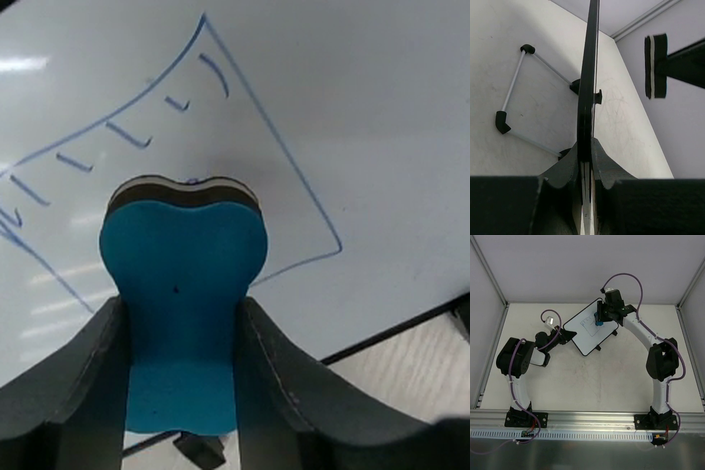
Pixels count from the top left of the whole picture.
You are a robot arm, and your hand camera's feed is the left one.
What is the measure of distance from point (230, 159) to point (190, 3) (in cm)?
5.7

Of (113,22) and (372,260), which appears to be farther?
(372,260)

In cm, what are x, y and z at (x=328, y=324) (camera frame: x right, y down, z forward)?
(4.3, 4.2, 26.7)

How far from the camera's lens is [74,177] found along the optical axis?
0.662 ft

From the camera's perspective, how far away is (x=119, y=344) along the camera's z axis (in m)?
0.105

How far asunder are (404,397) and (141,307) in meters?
0.206

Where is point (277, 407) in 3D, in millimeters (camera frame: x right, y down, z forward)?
(6, 24, 78)

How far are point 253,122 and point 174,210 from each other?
0.272 feet

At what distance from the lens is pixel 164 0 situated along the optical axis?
172 millimetres

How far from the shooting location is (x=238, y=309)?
133 millimetres

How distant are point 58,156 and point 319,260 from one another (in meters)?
0.117

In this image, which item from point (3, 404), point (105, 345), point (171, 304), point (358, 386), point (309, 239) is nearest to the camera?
point (3, 404)

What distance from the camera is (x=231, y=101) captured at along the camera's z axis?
0.642ft

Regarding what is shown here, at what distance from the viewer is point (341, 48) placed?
7.51 inches

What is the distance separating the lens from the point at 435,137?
217 mm

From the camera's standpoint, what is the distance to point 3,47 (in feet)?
0.565

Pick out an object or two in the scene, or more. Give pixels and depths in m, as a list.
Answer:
- eraser (181, 307): 0.141 m
- marker lines (276, 135): 0.206 m

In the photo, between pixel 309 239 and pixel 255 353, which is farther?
pixel 309 239
